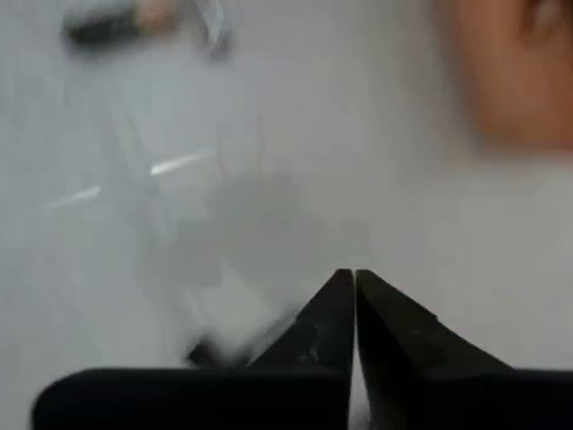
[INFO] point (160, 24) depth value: 7.3 inches.
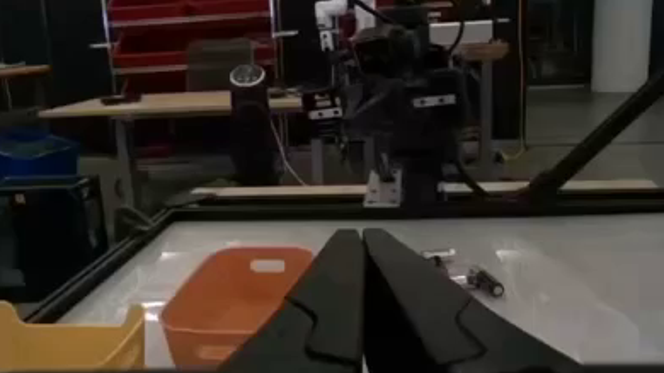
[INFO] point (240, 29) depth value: 149.5 inches.
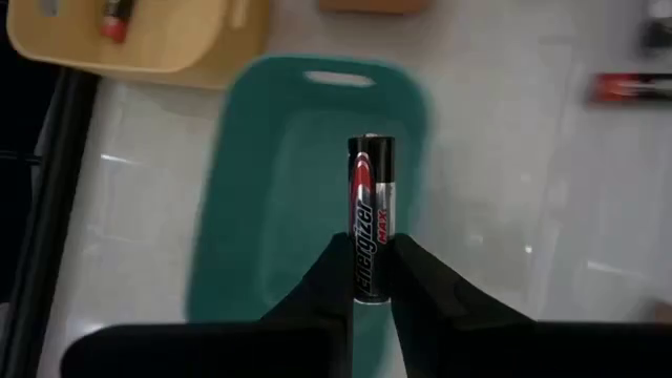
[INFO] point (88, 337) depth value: 1.4 inches.
